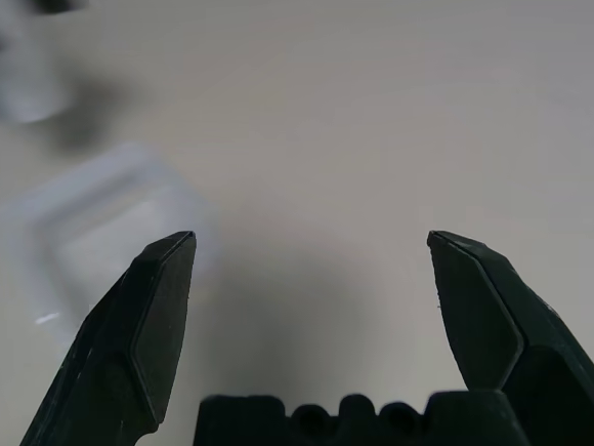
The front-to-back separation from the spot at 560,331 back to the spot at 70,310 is 16 cm.
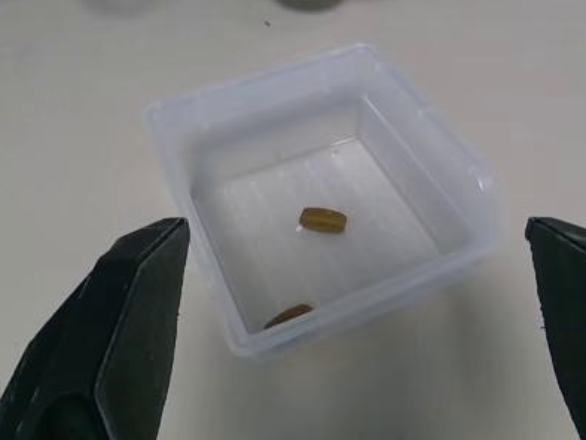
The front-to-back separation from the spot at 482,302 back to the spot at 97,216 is 4 cm.
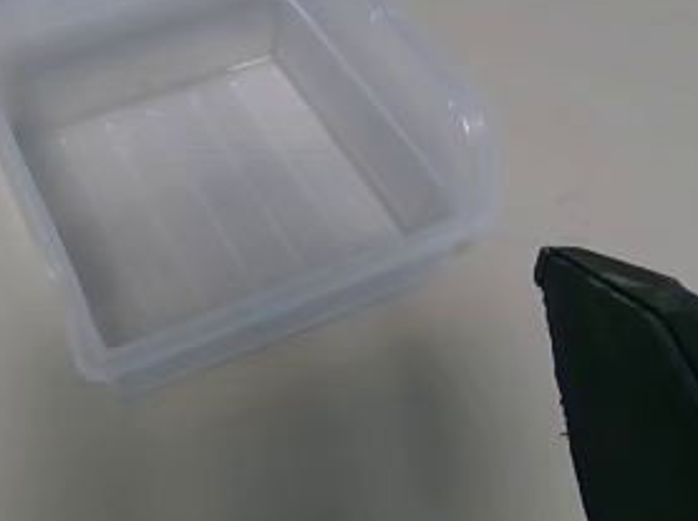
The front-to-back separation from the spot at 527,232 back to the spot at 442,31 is 4 cm.
